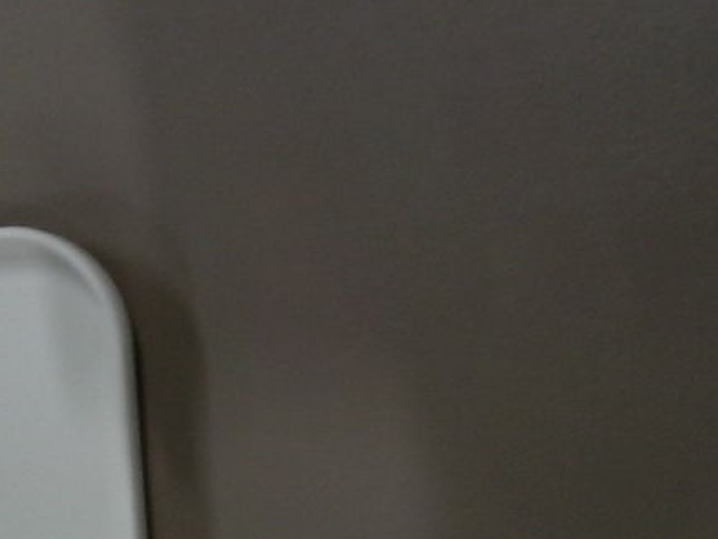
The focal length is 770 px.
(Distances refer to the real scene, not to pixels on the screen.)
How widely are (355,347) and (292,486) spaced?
0.143 feet

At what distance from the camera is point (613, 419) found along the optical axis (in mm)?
188

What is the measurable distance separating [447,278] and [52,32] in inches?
5.25

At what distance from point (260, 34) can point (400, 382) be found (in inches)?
3.88

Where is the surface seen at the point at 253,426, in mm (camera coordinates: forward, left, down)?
(213, 29, 44)

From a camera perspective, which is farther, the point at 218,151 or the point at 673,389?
the point at 218,151

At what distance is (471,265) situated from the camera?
0.195 meters

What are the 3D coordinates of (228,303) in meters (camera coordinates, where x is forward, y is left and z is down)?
(0.213, 0.036, 0.010)

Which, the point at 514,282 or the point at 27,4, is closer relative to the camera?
the point at 514,282

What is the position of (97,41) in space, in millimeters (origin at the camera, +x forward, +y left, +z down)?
(219, 74, -64)

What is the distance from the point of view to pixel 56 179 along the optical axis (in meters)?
0.225

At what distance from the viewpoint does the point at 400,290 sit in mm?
200

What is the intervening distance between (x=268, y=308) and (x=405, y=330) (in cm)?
3.8

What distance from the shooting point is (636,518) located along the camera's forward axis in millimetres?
188

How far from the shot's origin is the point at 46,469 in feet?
0.749

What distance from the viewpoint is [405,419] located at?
0.202 m

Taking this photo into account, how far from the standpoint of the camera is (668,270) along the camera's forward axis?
0.603ft

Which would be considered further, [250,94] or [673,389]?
[250,94]

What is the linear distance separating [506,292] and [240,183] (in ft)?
0.250

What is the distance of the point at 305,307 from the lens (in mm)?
207

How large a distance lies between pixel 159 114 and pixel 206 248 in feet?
0.129
